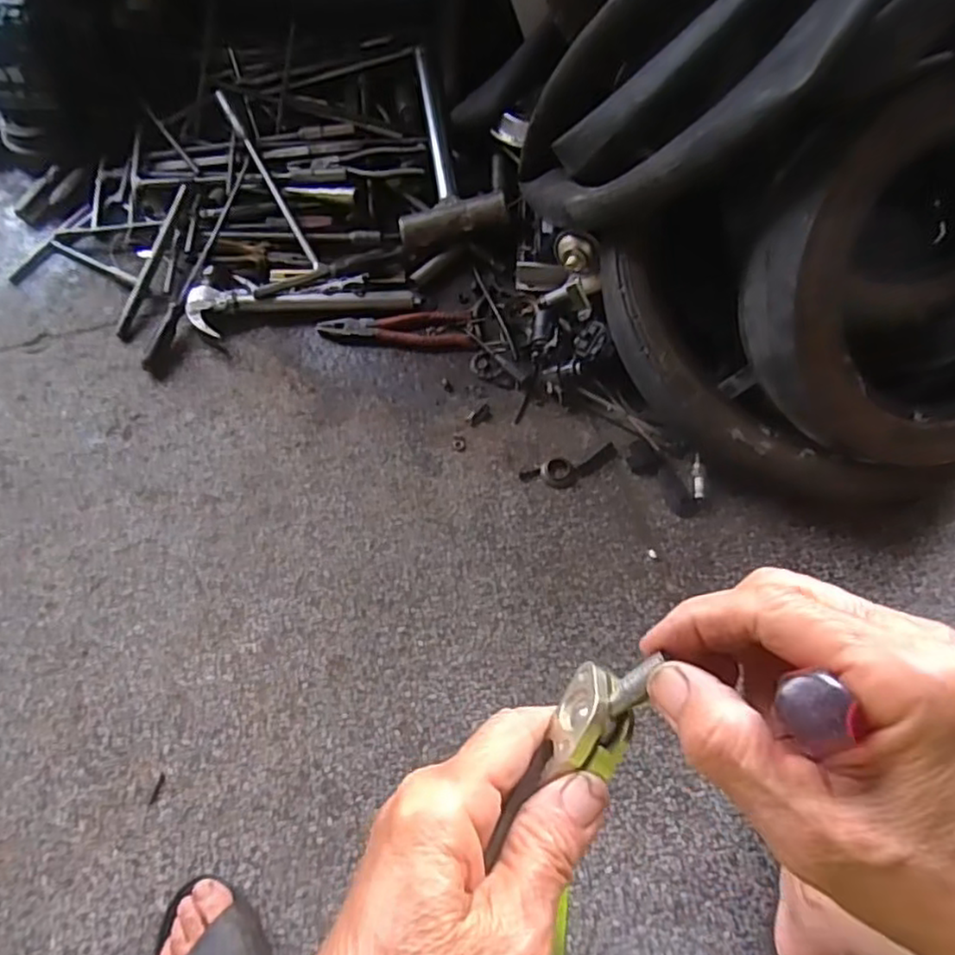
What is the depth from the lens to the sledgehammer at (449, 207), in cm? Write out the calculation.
Edges: (423, 46), (404, 249)
Physical size across the line of sight ≈ 28.7 cm
Size in the image = √((423 − 404)² + (249 − 46)²) = 204 px
Focal length ≈ 670 px
Distance = focal length × physical size ÷ size in the image = 670 × 28.7 ÷ 204 = 94.3 cm
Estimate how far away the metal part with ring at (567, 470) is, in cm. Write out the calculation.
Edges: (519, 480), (617, 452)
Physical size across the line of sight ≈ 11.8 cm
Size in the image = √((617 − 519)² + (480 − 452)²) = 102 px
Distance = focal length × physical size ÷ size in the image = 670 × 11.8 ÷ 102 = 77.5 cm
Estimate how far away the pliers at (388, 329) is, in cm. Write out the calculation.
Edges: (317, 331), (470, 332)
Physical size across the line of sight ≈ 19.7 cm
Size in the image = √((470 − 317)² + (332 − 331)²) = 153 px
Distance = focal length × physical size ÷ size in the image = 670 × 19.7 ÷ 153 = 86.3 cm
